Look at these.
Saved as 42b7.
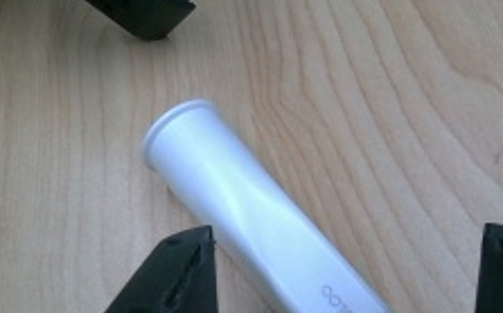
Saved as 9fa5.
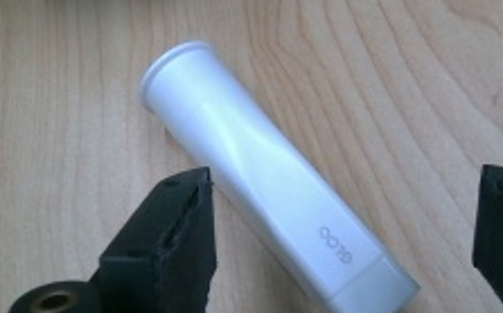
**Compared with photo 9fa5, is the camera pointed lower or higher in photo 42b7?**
higher

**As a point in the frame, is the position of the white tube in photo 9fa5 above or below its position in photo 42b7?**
above

